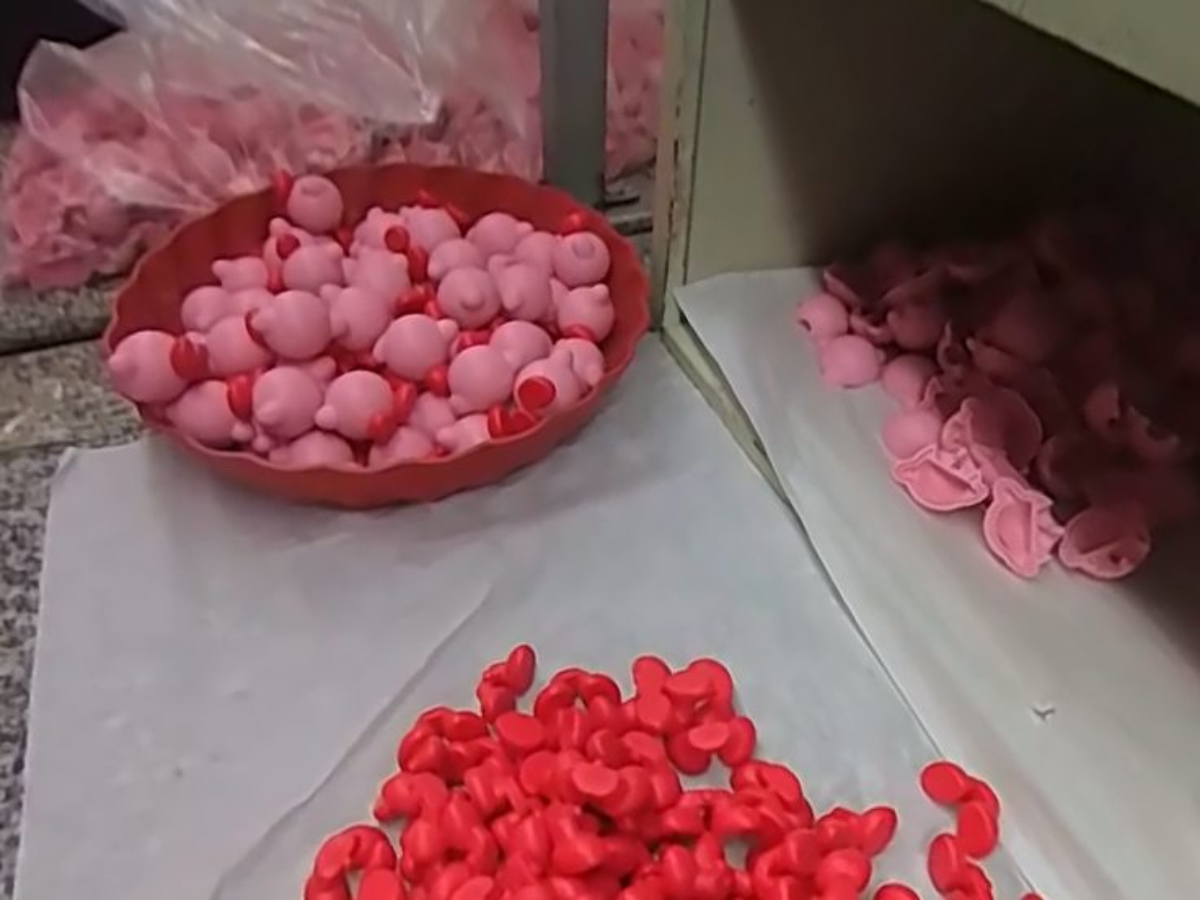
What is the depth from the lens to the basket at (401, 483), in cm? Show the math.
Edge pixels: (138, 412), (644, 268)
True span across the line of sight ~ 25.8 cm
Span in pixels = sqrt((644 - 138)**2 + (412 - 268)**2) = 526 px
Focal length ~ 960 px
Depth = focal length * true span / span in pixels = 960 * 25.8 / 526 = 47.1 cm
